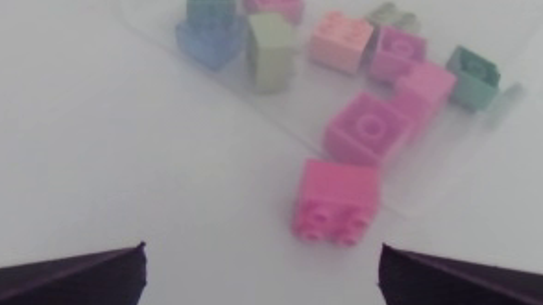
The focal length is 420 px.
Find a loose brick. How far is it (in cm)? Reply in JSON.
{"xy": [337, 198], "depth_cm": 16.1}
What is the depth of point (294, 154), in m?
0.212
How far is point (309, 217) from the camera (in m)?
0.165
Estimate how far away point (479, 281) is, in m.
0.064
